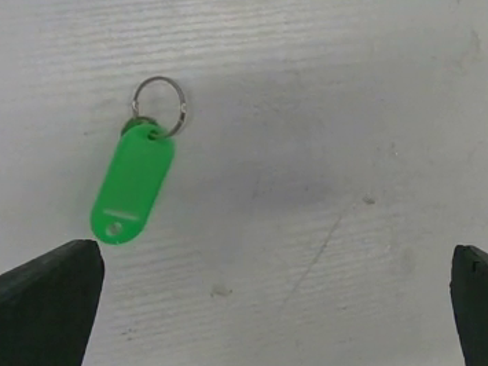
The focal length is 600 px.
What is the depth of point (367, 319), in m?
0.256
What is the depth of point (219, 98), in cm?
23.2
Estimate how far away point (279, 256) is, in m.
0.246
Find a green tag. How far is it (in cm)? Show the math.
Position in the image: (142, 158)
Edge pixels: (108, 244), (156, 124)
Span in the image = √((156 − 108)² + (244 − 124)²) = 129 px
Real span ≈ 5.0 cm
Distance from the camera = focal length × real span ÷ span in the image = 600 × 5.0 ÷ 129 = 23.3 cm
